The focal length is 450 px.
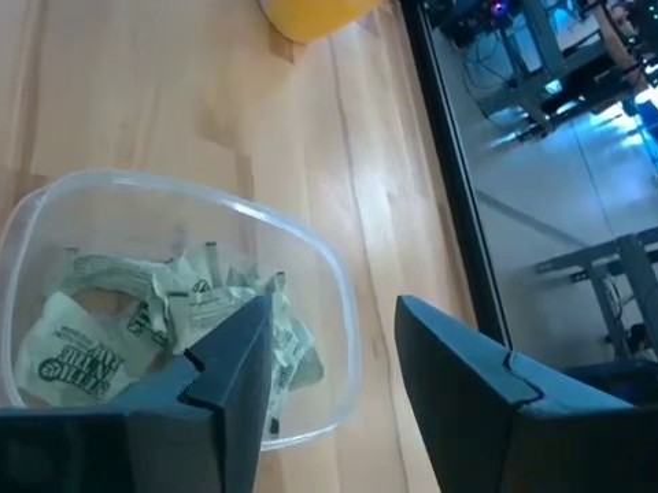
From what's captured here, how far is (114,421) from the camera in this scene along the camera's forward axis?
0.03m

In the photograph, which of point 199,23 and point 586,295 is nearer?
point 199,23

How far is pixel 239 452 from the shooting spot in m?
0.07

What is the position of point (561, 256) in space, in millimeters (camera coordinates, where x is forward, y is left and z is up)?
(2931, -1474, -65)

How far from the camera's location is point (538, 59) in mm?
2947

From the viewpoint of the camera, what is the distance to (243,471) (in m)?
0.07

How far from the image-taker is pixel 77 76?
0.20 meters

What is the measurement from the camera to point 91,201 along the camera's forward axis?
190 millimetres

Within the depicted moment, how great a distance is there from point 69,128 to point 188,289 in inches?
3.84

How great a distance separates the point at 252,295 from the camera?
19.0cm

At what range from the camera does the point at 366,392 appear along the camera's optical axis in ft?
0.88

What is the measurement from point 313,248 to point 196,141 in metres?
0.09

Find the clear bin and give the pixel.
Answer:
[17, 274]

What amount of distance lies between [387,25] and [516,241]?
234.1cm

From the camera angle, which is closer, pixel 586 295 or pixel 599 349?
pixel 599 349

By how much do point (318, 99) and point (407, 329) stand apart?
0.897ft

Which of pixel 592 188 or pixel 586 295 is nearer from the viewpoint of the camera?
pixel 586 295

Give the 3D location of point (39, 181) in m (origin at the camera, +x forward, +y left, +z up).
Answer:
(0.177, 0.120, 0.027)
